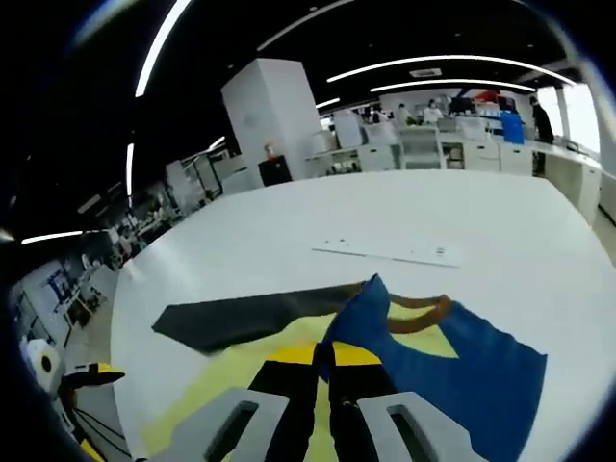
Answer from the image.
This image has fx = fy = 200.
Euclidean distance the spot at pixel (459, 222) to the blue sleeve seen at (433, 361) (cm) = 31.4
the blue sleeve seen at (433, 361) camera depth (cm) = 16.3
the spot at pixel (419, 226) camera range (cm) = 39.2
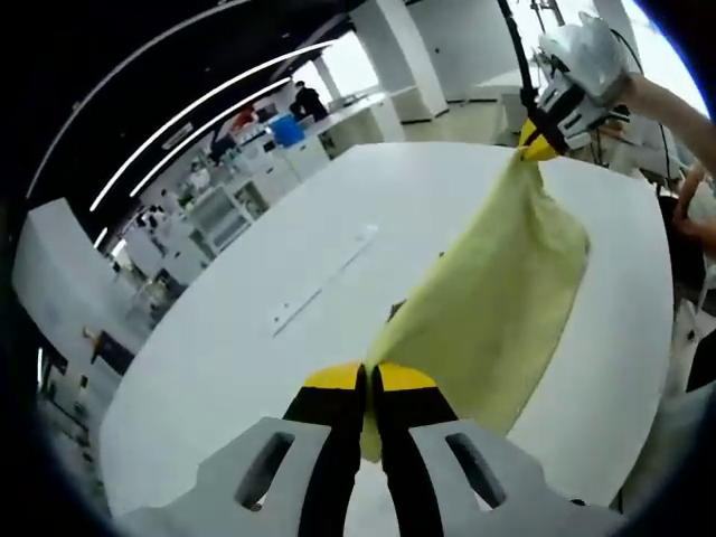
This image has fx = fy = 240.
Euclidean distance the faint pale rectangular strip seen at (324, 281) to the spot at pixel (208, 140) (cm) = 662.3
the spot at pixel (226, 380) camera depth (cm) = 35.6
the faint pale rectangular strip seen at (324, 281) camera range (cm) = 44.3
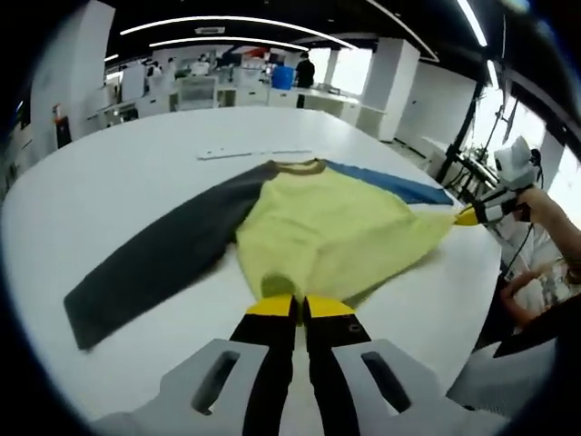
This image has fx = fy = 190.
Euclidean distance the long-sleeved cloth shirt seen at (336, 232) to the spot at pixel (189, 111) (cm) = 87.6
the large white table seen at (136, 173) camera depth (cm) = 29.9
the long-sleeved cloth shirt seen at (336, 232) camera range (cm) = 27.2
